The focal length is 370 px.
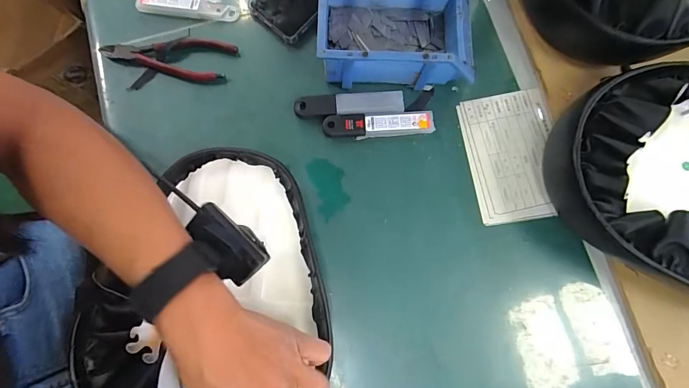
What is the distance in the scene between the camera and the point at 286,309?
355mm

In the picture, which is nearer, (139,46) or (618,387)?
(618,387)

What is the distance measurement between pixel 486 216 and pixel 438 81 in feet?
0.553

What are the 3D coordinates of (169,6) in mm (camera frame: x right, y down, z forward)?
(-224, -240, 451)

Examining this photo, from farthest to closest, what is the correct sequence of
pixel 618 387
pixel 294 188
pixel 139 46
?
pixel 139 46, pixel 618 387, pixel 294 188

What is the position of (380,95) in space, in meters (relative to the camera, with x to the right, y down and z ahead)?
(0.042, -0.119, 0.439)

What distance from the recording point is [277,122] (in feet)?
1.444

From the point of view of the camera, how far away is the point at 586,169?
36.9 cm

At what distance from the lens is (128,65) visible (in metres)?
0.443

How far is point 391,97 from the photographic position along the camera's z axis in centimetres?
44.0

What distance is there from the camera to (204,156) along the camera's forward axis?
36.8cm

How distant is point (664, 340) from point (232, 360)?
44.2cm

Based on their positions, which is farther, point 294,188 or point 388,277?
point 388,277

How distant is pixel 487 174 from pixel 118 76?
1.525 ft

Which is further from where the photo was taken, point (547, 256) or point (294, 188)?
point (547, 256)

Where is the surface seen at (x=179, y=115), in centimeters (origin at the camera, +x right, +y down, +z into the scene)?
(-20.1, -9.6, 43.7)

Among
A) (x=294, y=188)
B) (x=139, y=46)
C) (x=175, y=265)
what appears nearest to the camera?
(x=175, y=265)

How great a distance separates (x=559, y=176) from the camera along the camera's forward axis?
0.398 metres

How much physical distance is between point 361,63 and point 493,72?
0.582 feet

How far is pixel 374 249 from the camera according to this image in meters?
0.421

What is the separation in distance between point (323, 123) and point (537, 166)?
25.8 cm

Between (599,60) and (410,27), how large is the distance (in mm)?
223

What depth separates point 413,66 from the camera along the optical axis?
0.399 metres
